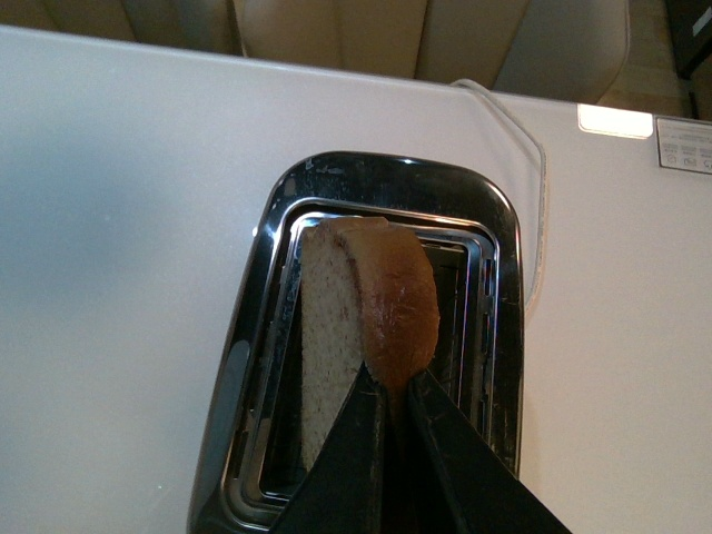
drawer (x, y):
not in the image
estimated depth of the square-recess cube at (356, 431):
square-recess cube not visible
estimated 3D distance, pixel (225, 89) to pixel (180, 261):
22.9 centimeters
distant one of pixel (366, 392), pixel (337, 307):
pixel (337, 307)
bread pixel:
(372, 313)
